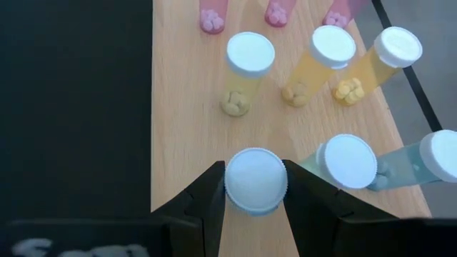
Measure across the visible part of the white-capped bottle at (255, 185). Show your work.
Physical size ~ 2.8 cm
Edge pixels: (255, 148), (255, 215)
Apparent size = 215 - 148 = 67 px
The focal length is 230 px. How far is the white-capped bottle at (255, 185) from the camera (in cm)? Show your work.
Distance from the camera = focal length * physical size / apparent size = 230 * 2.8 / 67 = 9.6 cm
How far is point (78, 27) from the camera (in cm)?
19.9
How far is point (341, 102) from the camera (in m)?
0.191
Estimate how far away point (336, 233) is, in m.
0.058
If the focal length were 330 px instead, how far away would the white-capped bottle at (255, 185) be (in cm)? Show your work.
Distance from the camera = focal length * physical size / apparent size = 330 * 2.8 / 67 = 13.8 cm
